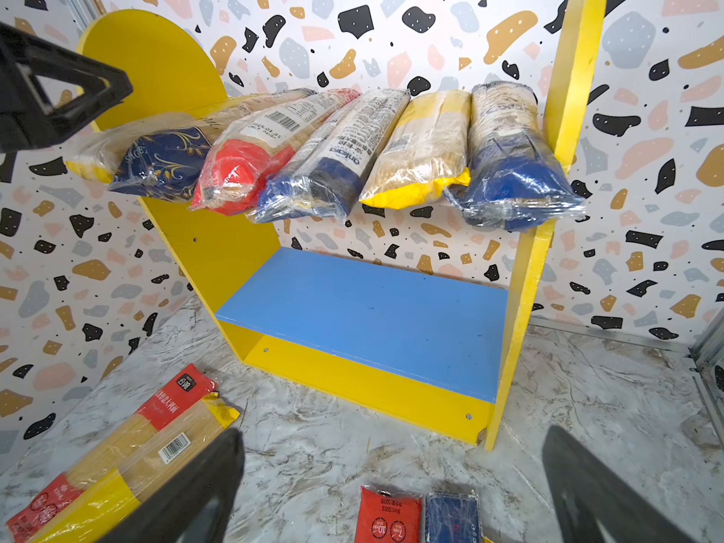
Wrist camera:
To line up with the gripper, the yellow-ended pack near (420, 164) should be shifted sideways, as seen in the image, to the left.
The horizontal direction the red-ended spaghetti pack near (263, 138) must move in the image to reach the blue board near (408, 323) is right.
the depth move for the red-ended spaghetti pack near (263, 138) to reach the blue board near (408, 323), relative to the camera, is farther
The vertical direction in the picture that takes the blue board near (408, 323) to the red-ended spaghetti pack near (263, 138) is up.
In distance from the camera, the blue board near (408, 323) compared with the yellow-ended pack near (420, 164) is farther.
